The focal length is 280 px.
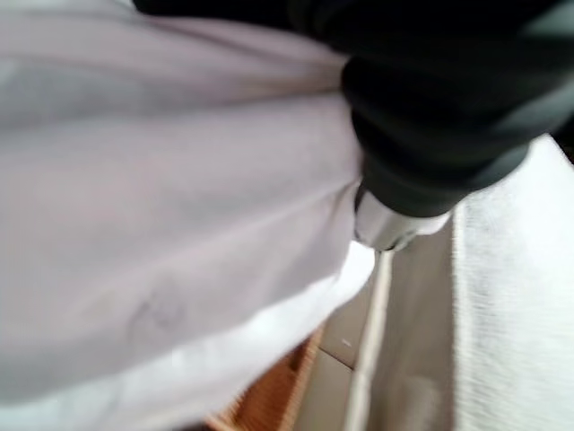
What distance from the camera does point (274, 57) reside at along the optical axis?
0.060 meters

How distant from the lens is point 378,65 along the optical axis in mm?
63

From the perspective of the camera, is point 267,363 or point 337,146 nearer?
point 337,146

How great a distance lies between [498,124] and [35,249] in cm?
12.7

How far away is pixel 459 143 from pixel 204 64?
65 mm

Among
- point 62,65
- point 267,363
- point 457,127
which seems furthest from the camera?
point 267,363

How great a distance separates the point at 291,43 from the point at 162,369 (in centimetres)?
11.2

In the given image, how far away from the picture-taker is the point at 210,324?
105mm

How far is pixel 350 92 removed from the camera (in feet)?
0.222

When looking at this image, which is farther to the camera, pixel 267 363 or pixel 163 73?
pixel 267 363

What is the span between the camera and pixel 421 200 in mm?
75

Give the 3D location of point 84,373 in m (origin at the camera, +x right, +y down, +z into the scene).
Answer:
(-0.074, 0.050, 0.099)

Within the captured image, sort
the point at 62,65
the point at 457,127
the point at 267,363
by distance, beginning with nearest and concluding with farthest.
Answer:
the point at 457,127 < the point at 62,65 < the point at 267,363

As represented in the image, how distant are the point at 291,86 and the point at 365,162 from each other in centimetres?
2.5

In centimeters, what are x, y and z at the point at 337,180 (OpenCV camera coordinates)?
(1.3, -1.4, 7.8)

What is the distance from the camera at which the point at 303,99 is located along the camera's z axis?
6.5 cm

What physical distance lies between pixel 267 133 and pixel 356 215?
3.7 centimetres

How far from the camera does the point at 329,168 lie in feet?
0.253

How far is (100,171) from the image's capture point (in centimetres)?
8.2

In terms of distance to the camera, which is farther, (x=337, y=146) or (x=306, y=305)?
(x=306, y=305)

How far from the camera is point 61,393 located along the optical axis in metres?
0.098

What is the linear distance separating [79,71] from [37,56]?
13mm

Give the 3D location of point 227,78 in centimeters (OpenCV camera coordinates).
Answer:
(-1.7, -4.0, 7.3)
